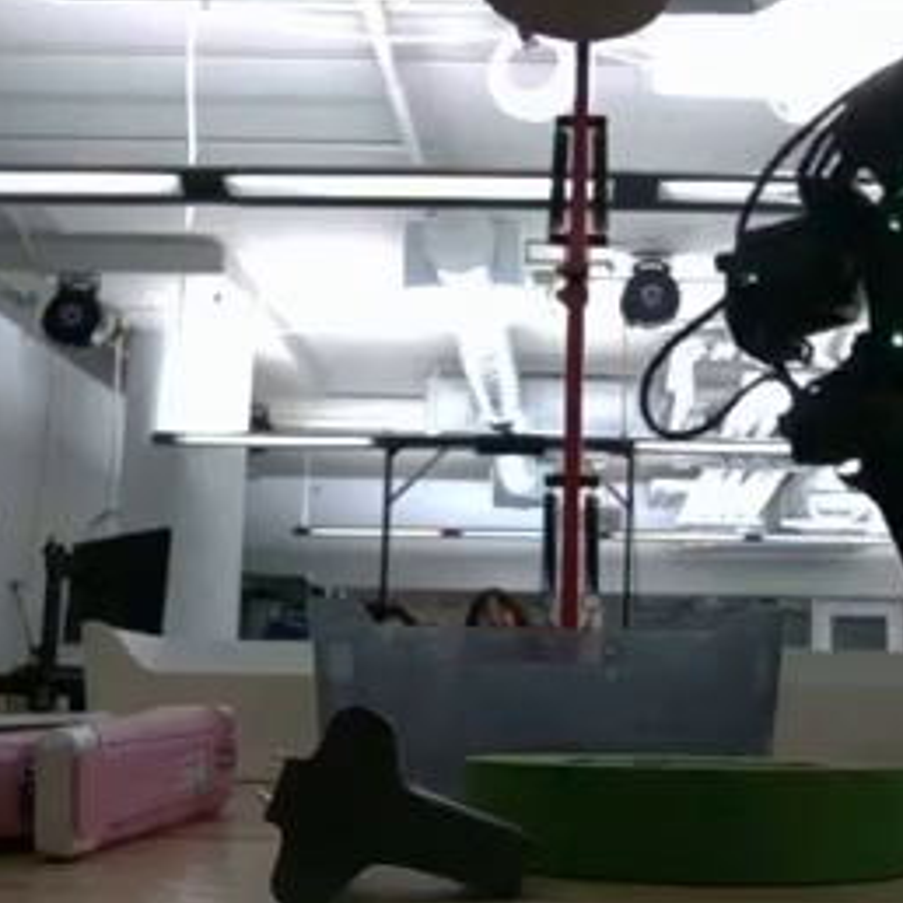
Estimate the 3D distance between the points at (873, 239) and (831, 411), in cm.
11.5
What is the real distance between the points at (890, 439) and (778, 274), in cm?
15.0
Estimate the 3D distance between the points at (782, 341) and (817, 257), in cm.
5.5
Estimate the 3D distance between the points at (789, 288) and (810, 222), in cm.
4.7
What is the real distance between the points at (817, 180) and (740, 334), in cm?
9.1
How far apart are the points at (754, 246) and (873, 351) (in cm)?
10.5
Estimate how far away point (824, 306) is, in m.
0.624
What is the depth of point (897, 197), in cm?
59.1
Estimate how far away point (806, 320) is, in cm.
63.2
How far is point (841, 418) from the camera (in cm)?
54.3
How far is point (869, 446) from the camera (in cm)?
53.4
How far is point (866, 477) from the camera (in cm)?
57.6
